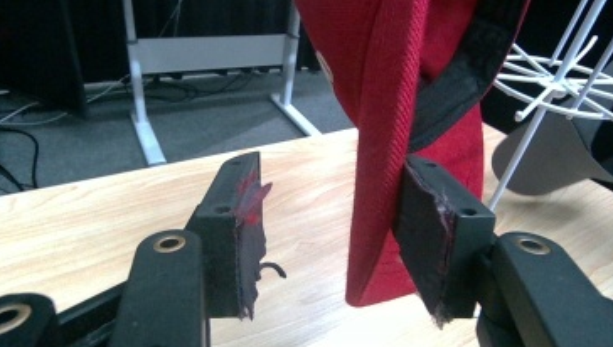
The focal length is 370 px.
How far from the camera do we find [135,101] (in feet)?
5.127

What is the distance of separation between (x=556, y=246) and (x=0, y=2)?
1818 mm

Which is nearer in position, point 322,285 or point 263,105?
point 322,285

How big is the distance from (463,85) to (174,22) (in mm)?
1855

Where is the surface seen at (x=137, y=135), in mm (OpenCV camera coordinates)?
(-753, -169, 1599)

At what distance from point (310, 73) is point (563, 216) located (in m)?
2.231

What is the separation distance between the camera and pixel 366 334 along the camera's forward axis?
307mm

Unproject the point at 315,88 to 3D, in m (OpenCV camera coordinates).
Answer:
(0.058, -0.547, 2.352)

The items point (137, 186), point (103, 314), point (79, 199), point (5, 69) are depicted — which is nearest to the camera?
point (103, 314)

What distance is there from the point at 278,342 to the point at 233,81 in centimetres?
210.6

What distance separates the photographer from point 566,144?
38.3cm

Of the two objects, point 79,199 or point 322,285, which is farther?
point 79,199

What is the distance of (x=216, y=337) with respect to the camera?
0.284 meters

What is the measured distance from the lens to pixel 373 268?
12.0 cm

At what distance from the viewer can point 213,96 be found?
2016 mm

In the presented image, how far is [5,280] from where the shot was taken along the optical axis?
0.295m

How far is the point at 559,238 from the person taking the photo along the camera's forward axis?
0.453m

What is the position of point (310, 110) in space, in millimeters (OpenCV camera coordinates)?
(22, -359, 2079)

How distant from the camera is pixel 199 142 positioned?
5.337ft

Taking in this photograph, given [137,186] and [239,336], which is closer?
[239,336]

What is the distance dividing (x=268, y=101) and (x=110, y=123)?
2.696ft

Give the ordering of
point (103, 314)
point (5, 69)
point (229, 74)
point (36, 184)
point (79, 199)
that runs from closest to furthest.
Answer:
1. point (103, 314)
2. point (79, 199)
3. point (36, 184)
4. point (5, 69)
5. point (229, 74)

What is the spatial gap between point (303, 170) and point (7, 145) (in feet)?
4.958
